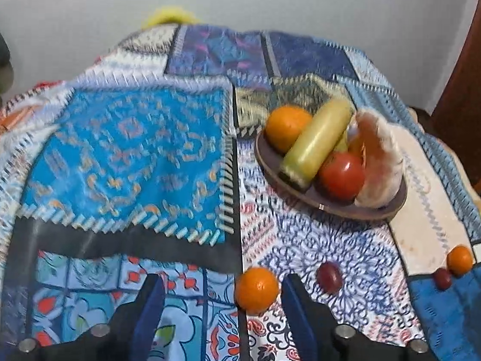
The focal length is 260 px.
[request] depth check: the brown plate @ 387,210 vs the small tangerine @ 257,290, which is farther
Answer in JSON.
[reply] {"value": "brown plate"}
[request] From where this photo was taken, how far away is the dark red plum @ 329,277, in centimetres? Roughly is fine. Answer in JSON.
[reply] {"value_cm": 20}
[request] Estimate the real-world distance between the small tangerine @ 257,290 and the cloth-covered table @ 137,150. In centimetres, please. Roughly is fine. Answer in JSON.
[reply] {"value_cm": 19}
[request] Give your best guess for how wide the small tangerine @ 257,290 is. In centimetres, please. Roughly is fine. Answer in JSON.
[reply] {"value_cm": 4}
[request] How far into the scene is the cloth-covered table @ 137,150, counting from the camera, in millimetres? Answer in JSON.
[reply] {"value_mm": 265}
